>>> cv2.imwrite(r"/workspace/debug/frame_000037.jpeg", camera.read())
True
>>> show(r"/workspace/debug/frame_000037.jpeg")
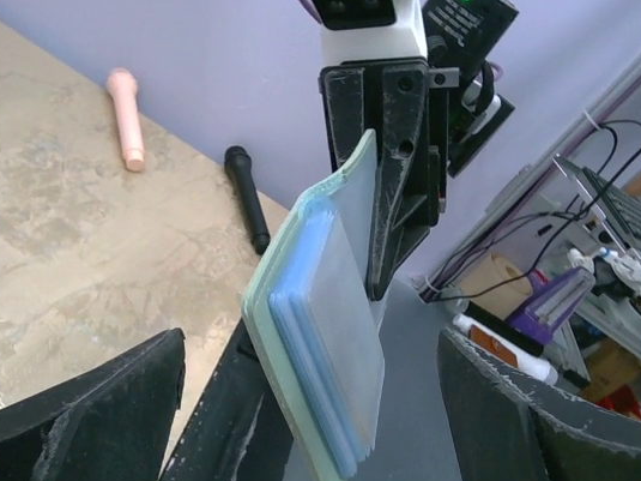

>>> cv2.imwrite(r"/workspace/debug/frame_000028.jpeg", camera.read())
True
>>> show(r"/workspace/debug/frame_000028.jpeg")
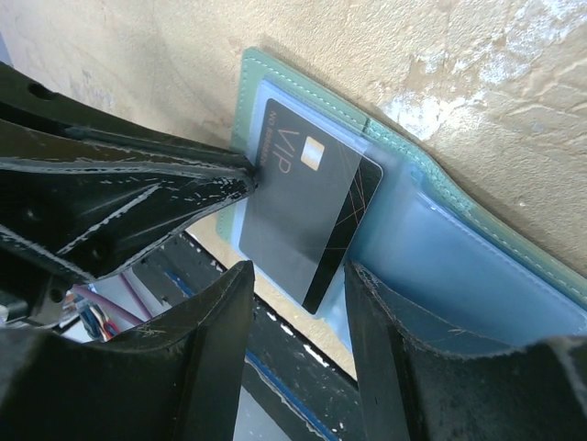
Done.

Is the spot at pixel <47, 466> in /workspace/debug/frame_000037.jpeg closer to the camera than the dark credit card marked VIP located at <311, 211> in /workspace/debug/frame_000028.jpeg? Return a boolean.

True

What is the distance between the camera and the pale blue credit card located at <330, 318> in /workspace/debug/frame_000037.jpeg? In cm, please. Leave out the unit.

16.1

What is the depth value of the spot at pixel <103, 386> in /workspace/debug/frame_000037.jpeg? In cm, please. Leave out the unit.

9.5

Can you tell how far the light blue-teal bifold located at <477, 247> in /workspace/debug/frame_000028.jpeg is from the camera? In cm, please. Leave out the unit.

9.9

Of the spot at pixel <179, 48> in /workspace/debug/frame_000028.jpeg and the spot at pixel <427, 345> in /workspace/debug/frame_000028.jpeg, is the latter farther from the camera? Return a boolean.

False

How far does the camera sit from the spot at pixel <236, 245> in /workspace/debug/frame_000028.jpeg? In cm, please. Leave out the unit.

19.8

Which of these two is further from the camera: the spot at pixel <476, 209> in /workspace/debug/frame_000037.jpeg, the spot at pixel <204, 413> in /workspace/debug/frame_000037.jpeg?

spot at pixel <476, 209> in /workspace/debug/frame_000037.jpeg

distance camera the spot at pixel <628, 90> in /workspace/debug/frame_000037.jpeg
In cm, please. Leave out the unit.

66.5

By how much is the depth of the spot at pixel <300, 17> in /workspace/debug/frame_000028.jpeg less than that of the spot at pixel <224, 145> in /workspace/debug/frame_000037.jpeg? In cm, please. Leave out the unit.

73.6

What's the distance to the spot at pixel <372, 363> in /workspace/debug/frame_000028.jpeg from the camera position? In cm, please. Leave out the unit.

9.6

